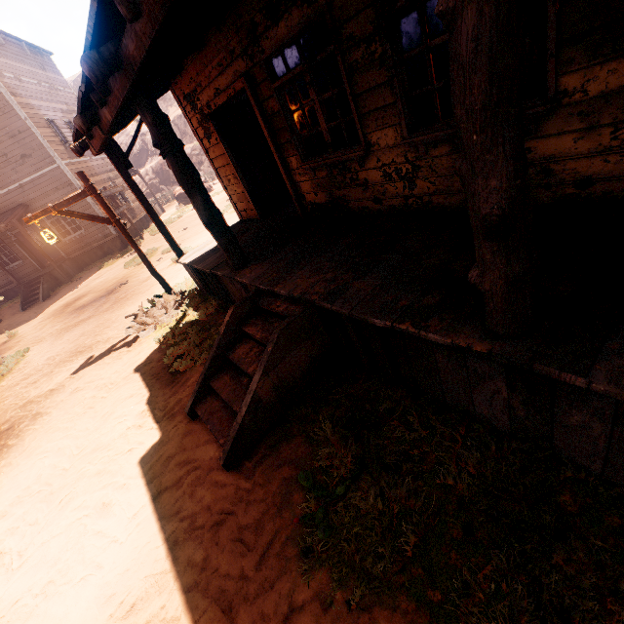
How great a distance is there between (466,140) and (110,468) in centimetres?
503

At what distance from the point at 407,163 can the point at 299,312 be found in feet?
7.37

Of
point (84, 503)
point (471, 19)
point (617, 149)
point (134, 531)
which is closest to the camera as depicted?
point (471, 19)

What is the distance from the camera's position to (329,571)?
224 centimetres

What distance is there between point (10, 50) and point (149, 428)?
2302cm

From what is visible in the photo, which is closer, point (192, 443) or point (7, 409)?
point (192, 443)

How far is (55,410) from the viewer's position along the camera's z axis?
231 inches

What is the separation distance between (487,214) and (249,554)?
2982 mm

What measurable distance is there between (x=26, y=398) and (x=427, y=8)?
53.0 feet

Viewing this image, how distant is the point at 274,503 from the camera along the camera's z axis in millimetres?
2803

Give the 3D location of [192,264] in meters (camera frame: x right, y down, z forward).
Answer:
(-2.43, -0.96, 6.34)

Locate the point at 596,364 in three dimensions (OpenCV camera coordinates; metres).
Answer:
(1.50, 0.27, 1.64)

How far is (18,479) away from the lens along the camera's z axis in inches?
182

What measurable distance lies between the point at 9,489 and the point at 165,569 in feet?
11.8

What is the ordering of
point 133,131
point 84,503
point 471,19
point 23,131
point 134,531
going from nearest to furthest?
point 471,19
point 134,531
point 84,503
point 23,131
point 133,131

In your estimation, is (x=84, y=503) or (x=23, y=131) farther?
(x=23, y=131)

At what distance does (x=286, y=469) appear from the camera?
302cm

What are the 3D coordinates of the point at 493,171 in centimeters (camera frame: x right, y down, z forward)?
(83, -64, 142)

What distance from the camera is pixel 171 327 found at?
6578 mm

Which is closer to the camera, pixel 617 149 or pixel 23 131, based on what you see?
pixel 617 149

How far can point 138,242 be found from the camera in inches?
676

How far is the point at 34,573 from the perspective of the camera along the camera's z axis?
322 centimetres

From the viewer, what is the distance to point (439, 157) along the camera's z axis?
11.3ft
